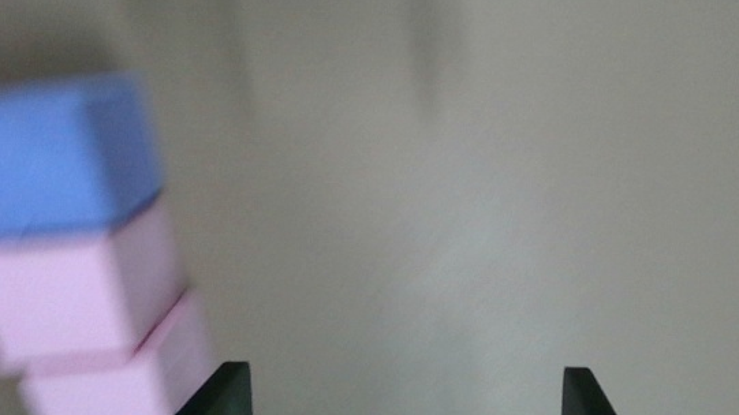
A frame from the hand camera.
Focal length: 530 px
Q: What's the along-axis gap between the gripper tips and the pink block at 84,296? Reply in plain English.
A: The remaining forward travel before the fingers are even with the pink block at 84,296 is 7.9 cm.
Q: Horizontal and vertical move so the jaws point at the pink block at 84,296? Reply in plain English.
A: Relative to where the gripper currently aims, the pink block at 84,296 lies 15.5 cm to the left and 0.8 cm up.
